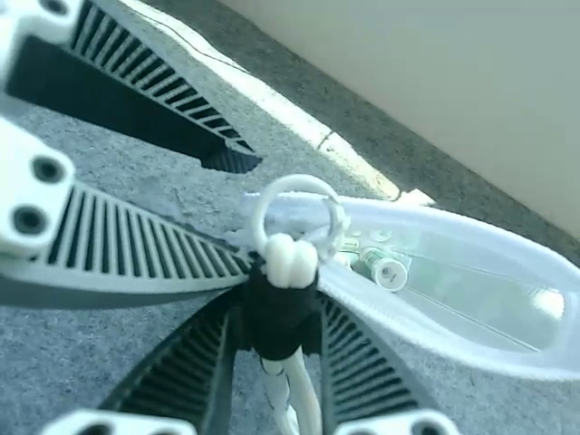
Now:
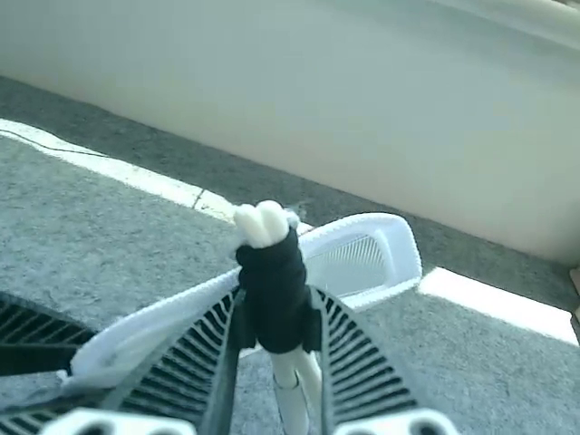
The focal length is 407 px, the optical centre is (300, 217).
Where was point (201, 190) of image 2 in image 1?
[330, 131]
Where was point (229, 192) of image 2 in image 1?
[357, 141]
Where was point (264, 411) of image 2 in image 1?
hidden
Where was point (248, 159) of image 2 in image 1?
[383, 110]
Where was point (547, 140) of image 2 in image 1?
out of view
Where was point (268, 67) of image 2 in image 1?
[441, 14]
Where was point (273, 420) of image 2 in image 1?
hidden
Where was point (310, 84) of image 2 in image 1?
[482, 44]
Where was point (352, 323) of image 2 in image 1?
on the gripper
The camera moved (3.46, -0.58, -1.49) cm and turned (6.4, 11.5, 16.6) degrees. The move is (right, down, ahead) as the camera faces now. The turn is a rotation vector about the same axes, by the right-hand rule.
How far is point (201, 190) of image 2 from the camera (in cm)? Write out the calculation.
Match in image 1: (330, 131)
Lens distortion: small
With the camera's turn undone = (330, 131) rotated by (-6.4, -11.5, -16.6) degrees = (230, 183)
Shift in x = 230 − 201 = 29 px
Pixels from centre = 230 − 300 = -70 px
Depth = (focal length × move right − pixels from centre × move ahead) / shift = (407 × 3.46 − (-70) × (-1.49)) / 29 = (1408.22 − 104.3) / 29 = 1303.92 / 29 = 45.0 cm
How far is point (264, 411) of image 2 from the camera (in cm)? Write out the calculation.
Match in image 1: hidden, so can't triangulate
Estimated depth ≈ 27.9 cm
